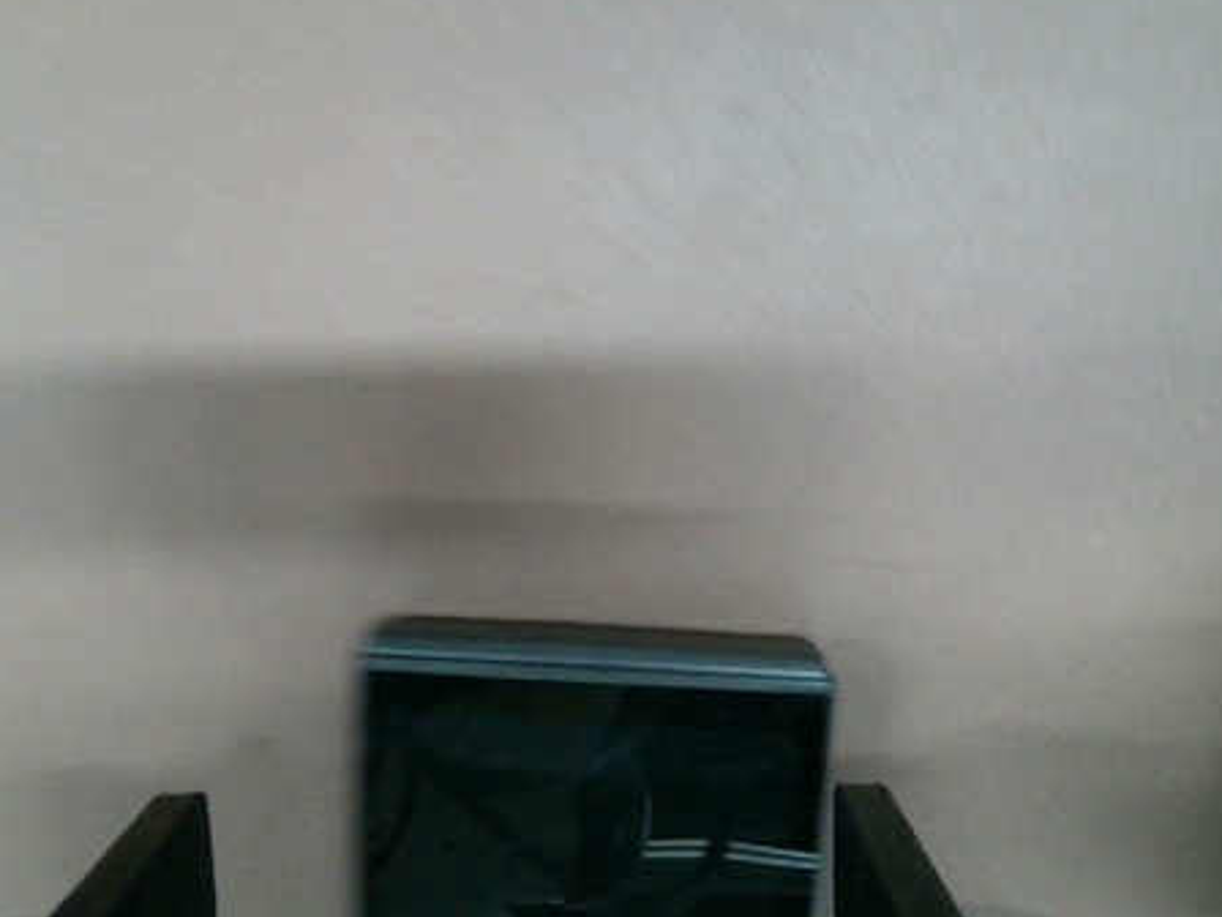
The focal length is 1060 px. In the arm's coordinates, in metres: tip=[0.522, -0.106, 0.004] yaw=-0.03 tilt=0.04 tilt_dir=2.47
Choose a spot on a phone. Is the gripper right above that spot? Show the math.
Phone: at (590, 817)
Where the gripper would land: (523, 809)
Offset right in the image ≈ 0.010 m
Offset up in the image ≈ 0.001 m
Image right, in the arm's axes = (cos(yaw), sin(yaw)) = (cos(-0.03), sin(-0.03)) = (1.000, -0.030)
Image up, in the arm's axes = (-sin(yaw), cos(yaw)) = (0.030, 1.000)
Move = offset right * image right + offset up * image up = 0.010 * (1.000, -0.030) + 0.001 * (0.030, 1.000) = (0.010, 0.001) m
Goal = tip + move = (0.522, -0.106) + (0.010, 0.001) = (0.532, -0.105) m
Length of the move = sqrt(0.010^2 + 0.001^2) = 0.010 m
Lined up (within 0.02 m)? 0.010 < 0.02, so yes
